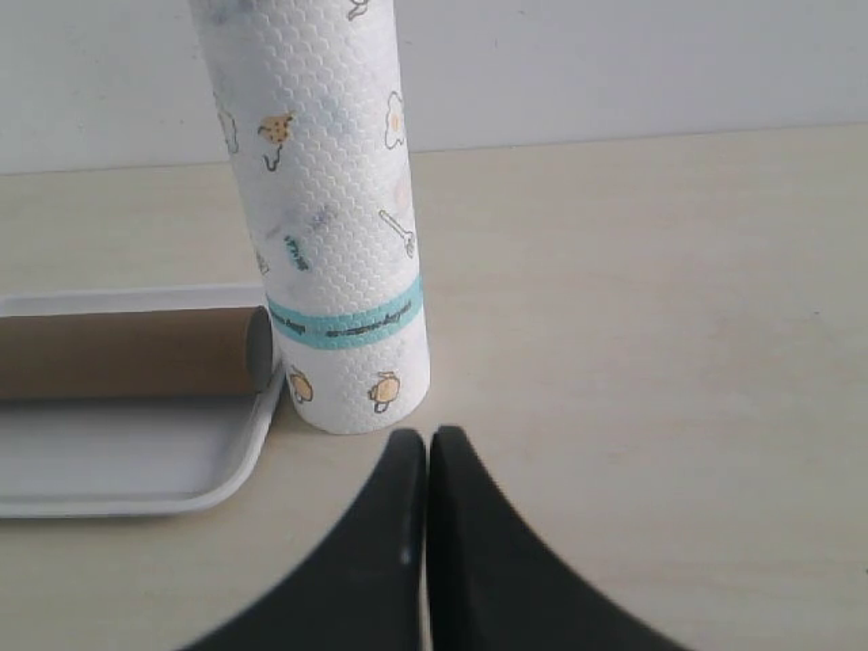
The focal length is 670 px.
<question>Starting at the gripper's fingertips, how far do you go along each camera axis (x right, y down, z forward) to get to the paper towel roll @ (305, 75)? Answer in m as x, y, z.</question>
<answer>[-0.048, -0.118, 0.138]</answer>
